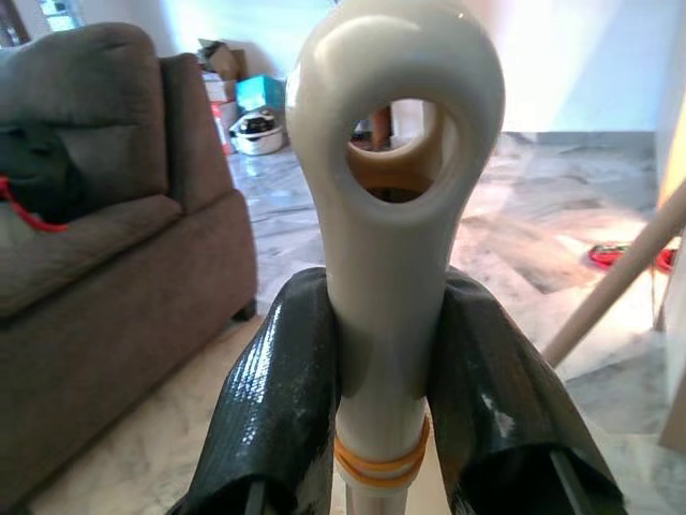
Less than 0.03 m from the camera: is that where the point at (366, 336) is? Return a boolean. False
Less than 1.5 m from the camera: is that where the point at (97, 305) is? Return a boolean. True
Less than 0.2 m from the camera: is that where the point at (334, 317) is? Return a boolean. True
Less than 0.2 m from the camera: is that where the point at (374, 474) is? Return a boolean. True
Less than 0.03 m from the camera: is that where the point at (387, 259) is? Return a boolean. False
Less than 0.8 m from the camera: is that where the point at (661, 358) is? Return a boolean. False
